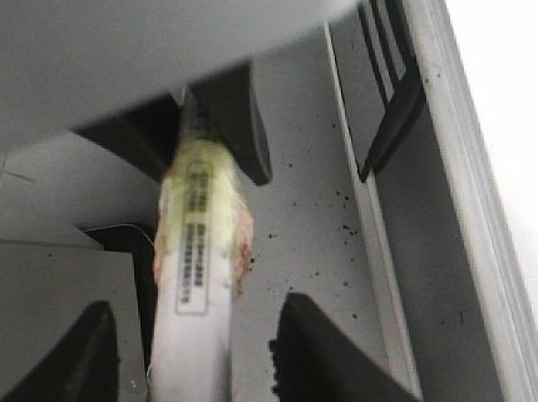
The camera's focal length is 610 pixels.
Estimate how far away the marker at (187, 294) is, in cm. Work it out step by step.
True size ≈ 1.5 cm
Opposite edges: (157, 291), (233, 299)
Apparent size = √((233 - 157)² + (299 - 291)²) = 76 px
Depth = focal length × true size / apparent size = 610 × 1.5 / 76 = 12.0 cm
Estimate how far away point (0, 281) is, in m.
0.627
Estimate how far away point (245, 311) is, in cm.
108.7
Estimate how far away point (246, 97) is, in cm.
13.3
